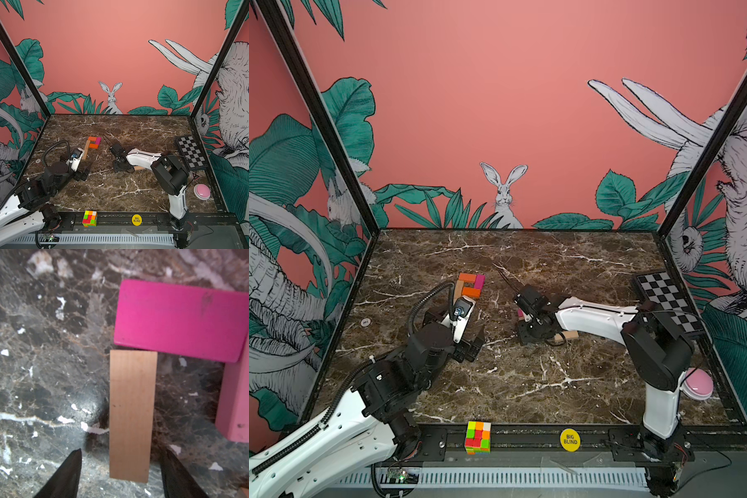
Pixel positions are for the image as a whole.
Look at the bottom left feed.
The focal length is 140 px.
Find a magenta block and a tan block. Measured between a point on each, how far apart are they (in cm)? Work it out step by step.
Magenta block: pixel (181, 320), depth ≈ 6.6 cm
Tan block: pixel (130, 413), depth ≈ 7.8 cm
Gap across the image ≈ 4.9 cm
Depth gap = 7.8 - 6.6 = 1.2 cm
Total distance = √(gap across the image² + depth gap²) = √(4.9² + 1.2²) = 5.0 cm
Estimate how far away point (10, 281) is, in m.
0.087
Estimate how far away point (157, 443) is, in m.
0.095
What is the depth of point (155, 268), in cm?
7.6
